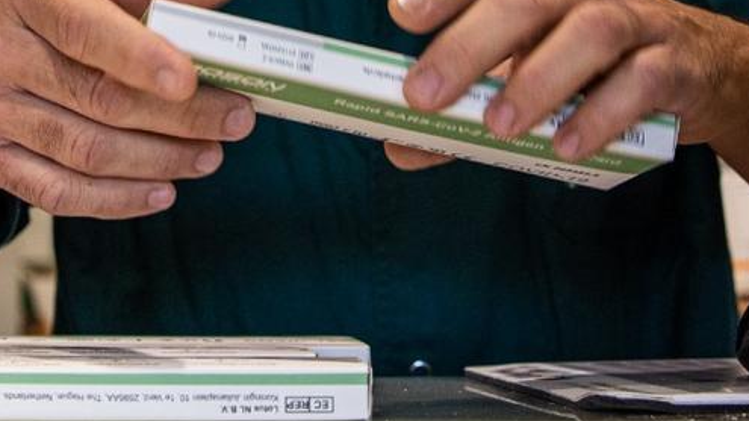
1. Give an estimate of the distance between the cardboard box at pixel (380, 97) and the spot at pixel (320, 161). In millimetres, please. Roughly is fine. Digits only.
438
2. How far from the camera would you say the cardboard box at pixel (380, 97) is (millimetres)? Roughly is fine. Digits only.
601
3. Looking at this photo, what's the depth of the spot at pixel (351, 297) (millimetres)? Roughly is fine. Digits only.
1020
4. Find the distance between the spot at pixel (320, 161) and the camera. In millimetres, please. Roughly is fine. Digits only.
1031
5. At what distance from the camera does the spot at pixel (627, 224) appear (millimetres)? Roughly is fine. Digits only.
1066
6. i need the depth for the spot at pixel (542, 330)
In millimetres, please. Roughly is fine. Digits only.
1042
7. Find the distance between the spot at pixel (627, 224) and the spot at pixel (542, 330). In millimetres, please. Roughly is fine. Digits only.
73
